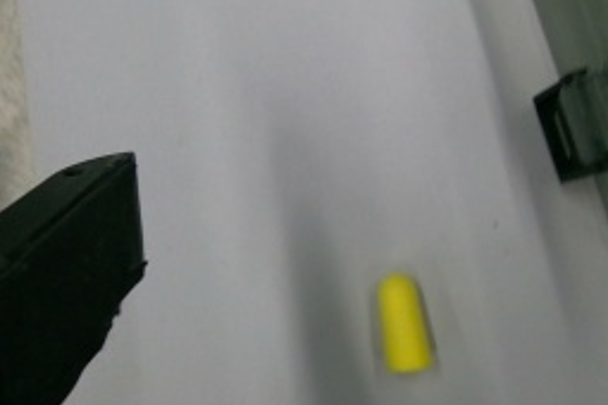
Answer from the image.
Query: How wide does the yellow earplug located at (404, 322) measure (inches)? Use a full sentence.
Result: To grasp the yellow earplug located at (404, 322), the gripper must open about 0.5 inches.
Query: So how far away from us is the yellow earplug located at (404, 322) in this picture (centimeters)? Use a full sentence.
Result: The distance from the camera to the yellow earplug located at (404, 322) is 13.8 centimeters.
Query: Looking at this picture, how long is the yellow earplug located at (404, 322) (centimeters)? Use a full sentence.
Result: The real-world length of the yellow earplug located at (404, 322) comes to approximately 2.5 centimeters.
